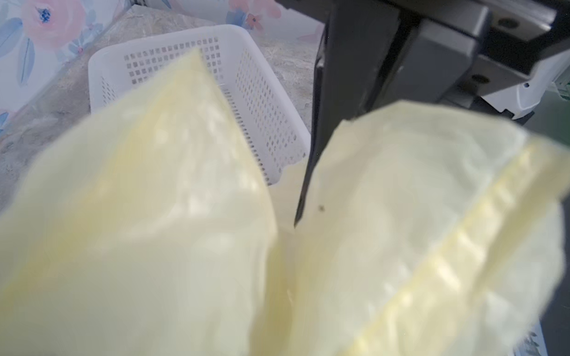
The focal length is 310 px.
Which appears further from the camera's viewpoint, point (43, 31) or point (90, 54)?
point (90, 54)

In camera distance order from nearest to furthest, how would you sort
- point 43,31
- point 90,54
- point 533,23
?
point 533,23, point 43,31, point 90,54

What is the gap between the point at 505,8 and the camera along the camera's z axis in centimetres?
9.1

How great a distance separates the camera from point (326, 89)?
3.88 inches

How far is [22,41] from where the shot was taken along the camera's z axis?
0.502 m

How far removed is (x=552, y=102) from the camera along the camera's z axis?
640 mm

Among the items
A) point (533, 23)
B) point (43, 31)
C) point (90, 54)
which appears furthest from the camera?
point (90, 54)

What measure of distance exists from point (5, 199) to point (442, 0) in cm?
57.3

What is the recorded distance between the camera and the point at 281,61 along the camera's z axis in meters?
0.638

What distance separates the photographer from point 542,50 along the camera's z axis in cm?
10.4

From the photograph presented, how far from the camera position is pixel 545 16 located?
94mm

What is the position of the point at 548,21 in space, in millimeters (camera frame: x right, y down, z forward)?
(81, -46, 95)

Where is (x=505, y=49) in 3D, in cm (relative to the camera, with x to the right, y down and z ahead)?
(7.6, -4.2, 10.6)

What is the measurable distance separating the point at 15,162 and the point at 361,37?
58.0cm

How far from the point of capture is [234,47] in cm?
53.6

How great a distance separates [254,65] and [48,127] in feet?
1.186

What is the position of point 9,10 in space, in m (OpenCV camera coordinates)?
(-0.453, -0.258, 0.468)

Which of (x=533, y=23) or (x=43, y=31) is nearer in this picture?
(x=533, y=23)

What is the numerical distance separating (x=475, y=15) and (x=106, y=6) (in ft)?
2.617

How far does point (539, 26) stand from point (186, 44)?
51.3 cm

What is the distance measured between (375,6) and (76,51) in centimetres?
72.8

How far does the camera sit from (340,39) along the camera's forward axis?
0.306ft
